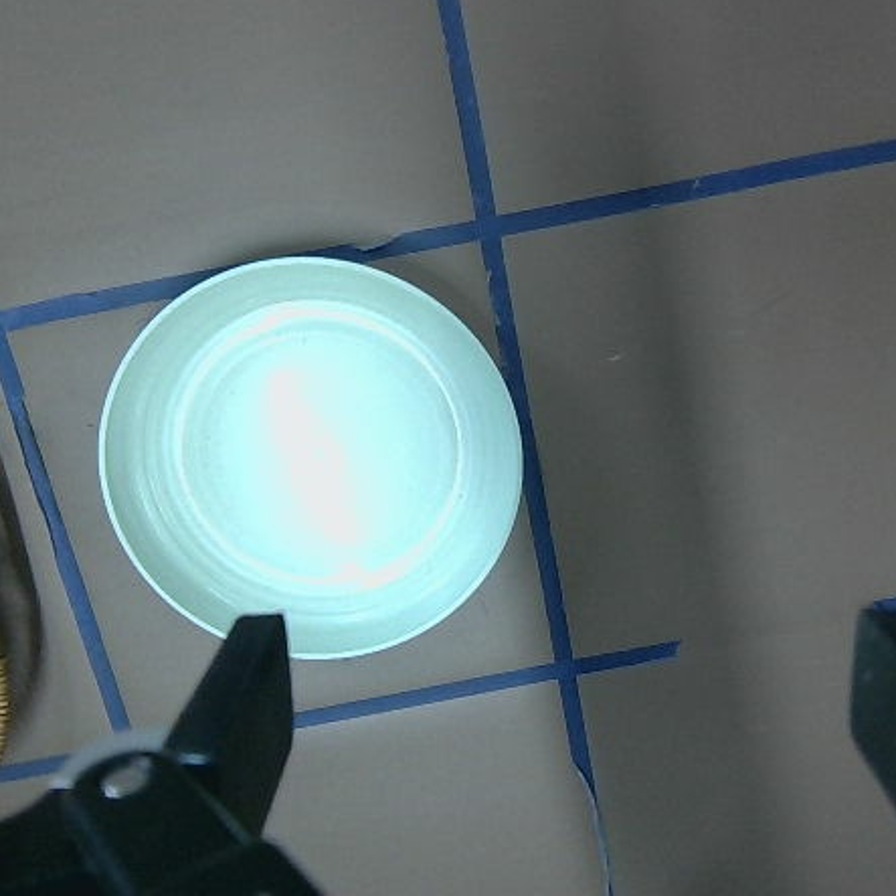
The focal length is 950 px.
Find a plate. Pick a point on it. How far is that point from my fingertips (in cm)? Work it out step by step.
Where the fingertips would meet: at (569, 637), depth ≈ 15.9 cm
Plate: at (312, 441), depth ≈ 46.0 cm
Ahead = object depth - fingertip depth = 46.0 - 15.9 = 30.1 cm
Right of the fingertips ≈ -10.4 cm
Down from the fingertips ≈ -2.2 cm
Total distance = √(ahead² + right² + down²) = √(30.1² + (-10.4)² + (-2.2)²) = 31.9 cm
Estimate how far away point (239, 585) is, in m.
0.472
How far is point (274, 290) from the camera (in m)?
0.433
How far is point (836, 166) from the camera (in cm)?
44.5
